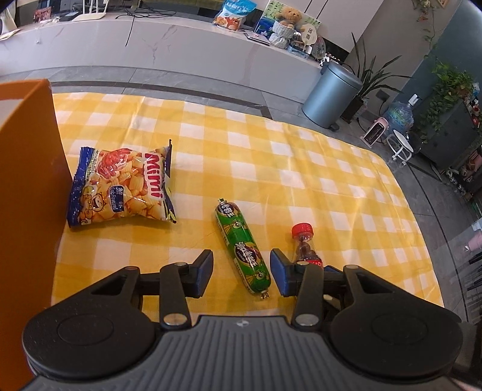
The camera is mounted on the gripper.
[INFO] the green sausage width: 2.2 centimetres.
